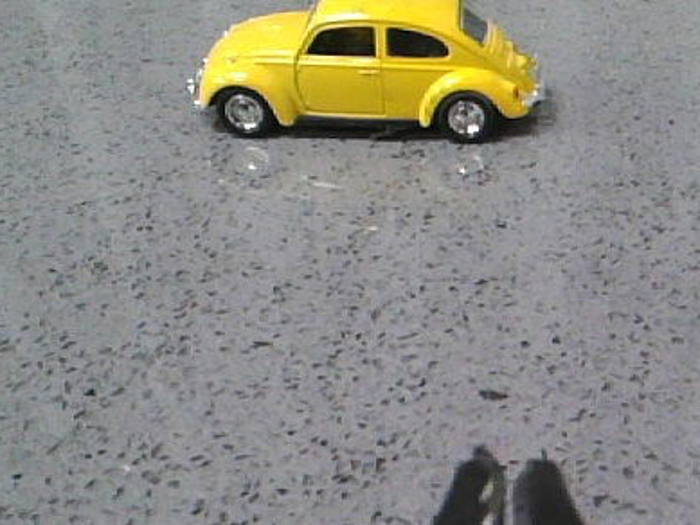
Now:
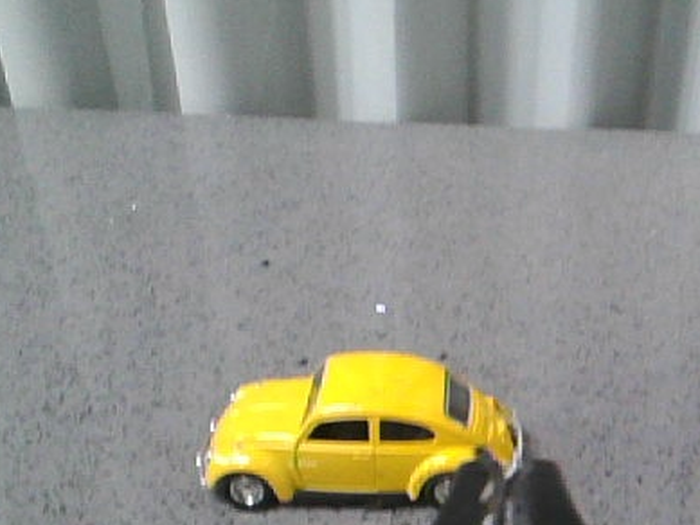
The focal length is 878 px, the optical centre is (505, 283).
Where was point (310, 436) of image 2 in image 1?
[311, 47]
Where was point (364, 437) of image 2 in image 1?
[370, 52]
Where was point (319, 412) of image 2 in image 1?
[320, 19]
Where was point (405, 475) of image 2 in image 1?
[417, 97]
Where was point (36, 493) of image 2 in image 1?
[18, 121]
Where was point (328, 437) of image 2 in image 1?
[331, 52]
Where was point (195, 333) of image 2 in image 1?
[186, 11]
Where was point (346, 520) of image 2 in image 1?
[353, 147]
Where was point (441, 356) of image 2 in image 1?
hidden
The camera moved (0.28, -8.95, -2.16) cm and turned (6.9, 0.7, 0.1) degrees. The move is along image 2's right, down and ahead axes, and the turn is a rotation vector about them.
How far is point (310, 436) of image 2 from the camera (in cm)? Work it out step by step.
Same point in image 1: (311, 47)
Lens distortion: small
Without the rotation = (311, 47) rotated by (-6.9, -0.7, -0.1) degrees = (304, 157)
Disparity in y = 157 − 436 = -279 px
Pixels from centre = 157 − 283 = -126 px
Depth = (focal length × move down − pixels from centre × move ahead) / disparity = (878 × (-8.95) − (-126) × (-2.16)) / (-279) = (-7858.1 − 272.16) / (-279) = -8130.26 / (-279) = 29.1 cm
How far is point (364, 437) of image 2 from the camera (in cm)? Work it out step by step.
Same point in image 1: (370, 52)
Lens distortion: small
Without the rotation = (370, 52) rotated by (-6.9, -0.7, -0.1) degrees = (362, 162)
Disparity in y = 162 − 437 = -275 px
Pixels from centre = 162 − 283 = -121 px
Depth = (focal length × move down − pixels from centre × move ahead) / disparity = (878 × (-8.95) − (-121) × (-2.16)) / (-275) = (-7858.1 − 261.36) / (-275) = -8119.46 / (-275) = 29.5 cm
